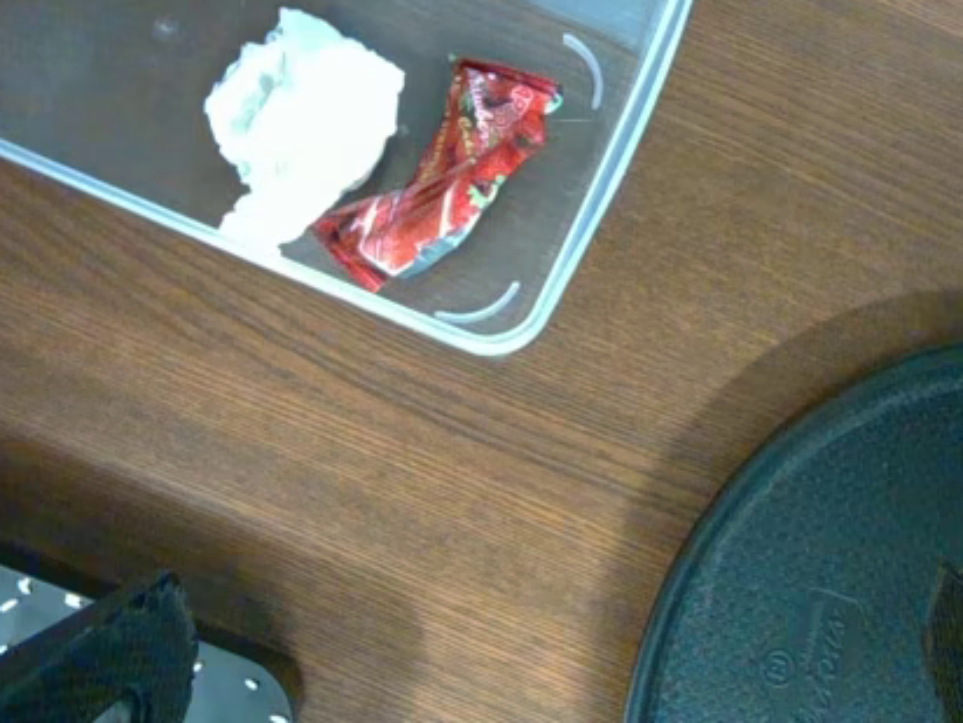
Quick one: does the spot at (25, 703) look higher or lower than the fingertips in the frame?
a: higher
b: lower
b
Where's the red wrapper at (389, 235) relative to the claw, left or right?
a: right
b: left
b
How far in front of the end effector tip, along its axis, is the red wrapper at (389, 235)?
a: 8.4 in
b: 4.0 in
a
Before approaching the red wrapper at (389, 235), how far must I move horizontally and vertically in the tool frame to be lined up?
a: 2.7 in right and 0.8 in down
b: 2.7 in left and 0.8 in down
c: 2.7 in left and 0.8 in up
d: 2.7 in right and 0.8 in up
b
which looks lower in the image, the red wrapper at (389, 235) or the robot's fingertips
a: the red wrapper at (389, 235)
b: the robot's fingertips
b
